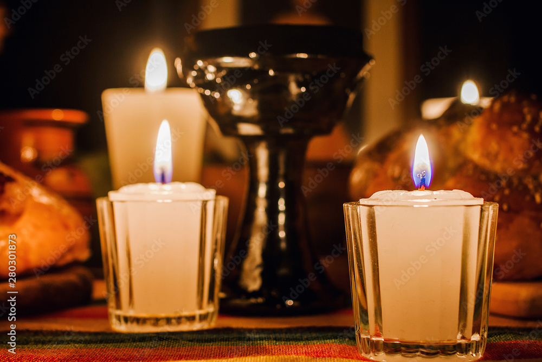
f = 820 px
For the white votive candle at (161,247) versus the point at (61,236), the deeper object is the point at (61,236).
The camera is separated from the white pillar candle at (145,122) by 0.479m.
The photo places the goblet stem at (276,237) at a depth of 0.426m.
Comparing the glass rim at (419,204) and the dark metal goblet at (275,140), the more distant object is the dark metal goblet.
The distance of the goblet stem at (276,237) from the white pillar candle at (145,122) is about 0.113m.
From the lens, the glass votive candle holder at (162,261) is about 0.381m away.
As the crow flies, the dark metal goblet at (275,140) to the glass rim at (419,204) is 0.123m.
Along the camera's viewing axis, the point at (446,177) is 0.441m out.
